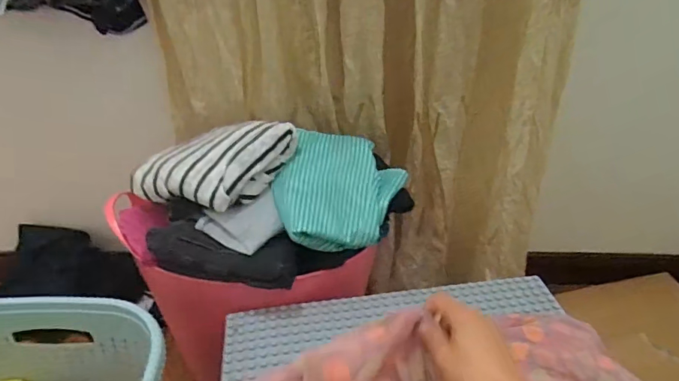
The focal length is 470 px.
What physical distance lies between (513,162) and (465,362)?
0.524 metres

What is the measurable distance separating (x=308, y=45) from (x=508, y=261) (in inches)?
23.29

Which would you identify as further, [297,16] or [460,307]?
[297,16]

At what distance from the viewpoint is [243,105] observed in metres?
0.943

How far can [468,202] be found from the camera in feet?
3.194

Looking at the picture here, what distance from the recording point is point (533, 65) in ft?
2.443

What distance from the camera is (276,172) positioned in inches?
29.56

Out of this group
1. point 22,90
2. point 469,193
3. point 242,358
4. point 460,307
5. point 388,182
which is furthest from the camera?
point 22,90

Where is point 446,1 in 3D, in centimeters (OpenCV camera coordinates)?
(16.5, -29.2, 72.1)

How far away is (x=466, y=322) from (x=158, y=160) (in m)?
0.568

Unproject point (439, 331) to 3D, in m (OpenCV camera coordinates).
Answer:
(0.097, 0.138, 0.455)

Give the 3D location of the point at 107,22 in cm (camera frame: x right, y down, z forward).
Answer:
(-41.4, -29.9, 83.1)

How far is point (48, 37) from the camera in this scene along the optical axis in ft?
3.630

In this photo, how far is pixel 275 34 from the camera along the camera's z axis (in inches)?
33.52

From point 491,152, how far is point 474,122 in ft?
0.225

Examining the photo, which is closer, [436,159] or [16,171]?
[436,159]

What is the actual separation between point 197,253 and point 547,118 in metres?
0.646

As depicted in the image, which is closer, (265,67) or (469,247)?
(265,67)

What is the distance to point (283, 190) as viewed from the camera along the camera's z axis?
72.7 centimetres

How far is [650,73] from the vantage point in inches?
47.55

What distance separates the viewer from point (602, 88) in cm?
146.3

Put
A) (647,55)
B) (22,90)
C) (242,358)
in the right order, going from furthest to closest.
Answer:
(647,55), (22,90), (242,358)

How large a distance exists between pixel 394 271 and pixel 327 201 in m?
0.348
